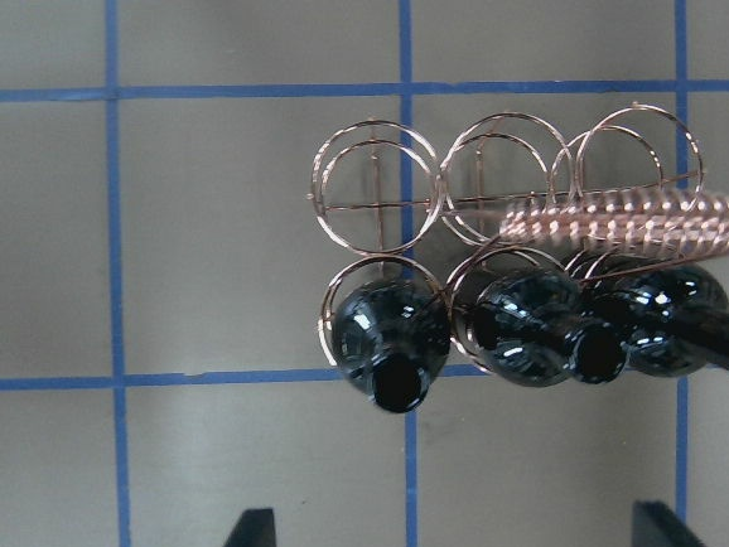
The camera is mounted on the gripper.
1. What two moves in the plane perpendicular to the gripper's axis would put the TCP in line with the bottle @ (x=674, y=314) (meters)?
0.132m right; 0.038m up
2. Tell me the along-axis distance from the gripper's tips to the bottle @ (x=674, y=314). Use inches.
6.2in
